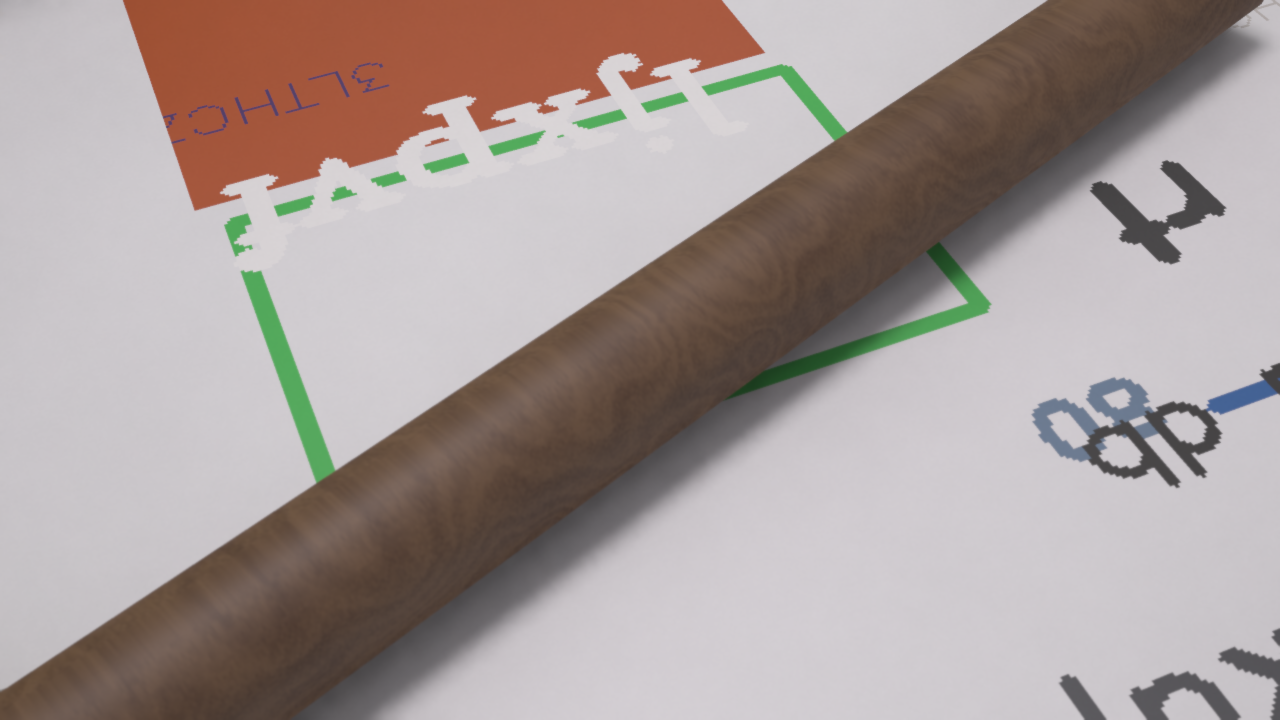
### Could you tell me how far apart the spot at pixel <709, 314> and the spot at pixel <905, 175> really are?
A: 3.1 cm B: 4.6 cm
B

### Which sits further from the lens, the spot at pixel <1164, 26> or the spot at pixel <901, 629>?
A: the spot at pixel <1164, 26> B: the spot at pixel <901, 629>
A

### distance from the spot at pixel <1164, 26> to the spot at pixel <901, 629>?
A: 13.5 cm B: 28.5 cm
A

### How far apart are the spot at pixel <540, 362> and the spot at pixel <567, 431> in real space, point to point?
1.2 cm

